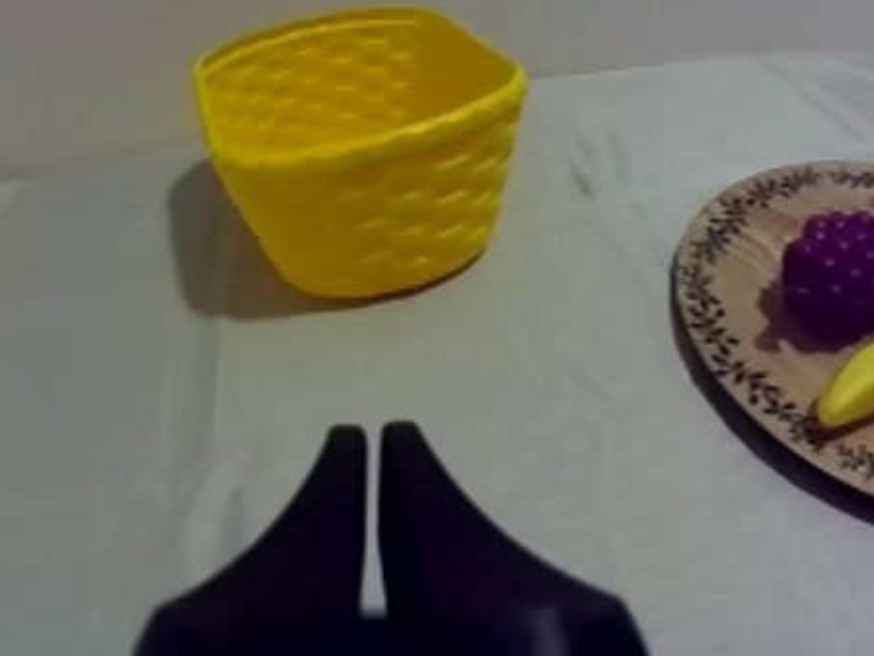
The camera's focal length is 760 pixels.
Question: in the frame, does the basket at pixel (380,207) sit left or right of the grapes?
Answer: Left.

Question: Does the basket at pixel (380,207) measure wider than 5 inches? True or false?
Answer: True.

